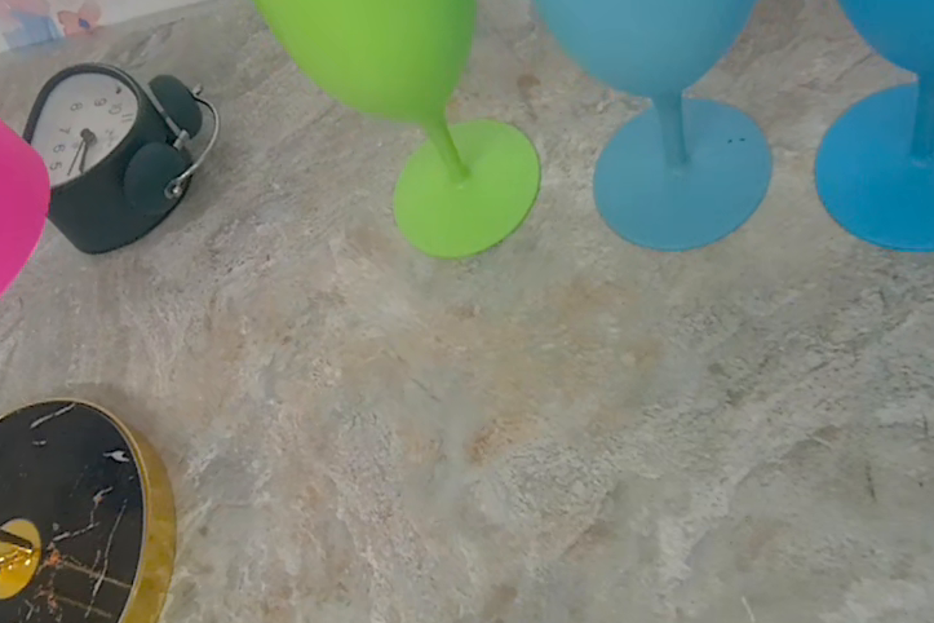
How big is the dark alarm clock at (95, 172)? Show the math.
Physical size ≈ 8.7 cm
Edge pixels: (62, 234), (142, 86)
Size in the image = √((142 - 62)² + (234 - 86)²) = 168 px
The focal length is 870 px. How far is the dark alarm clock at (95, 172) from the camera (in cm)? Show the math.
Distance from the camera = focal length · physical size / size in the image = 870 · 8.7 / 168 = 45.1 cm
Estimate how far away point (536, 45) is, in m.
0.448
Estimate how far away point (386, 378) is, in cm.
39.8
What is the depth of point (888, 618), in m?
0.288
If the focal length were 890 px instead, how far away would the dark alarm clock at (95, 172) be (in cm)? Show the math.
Distance from the camera = focal length · physical size / size in the image = 890 · 8.7 / 168 = 46.1 cm
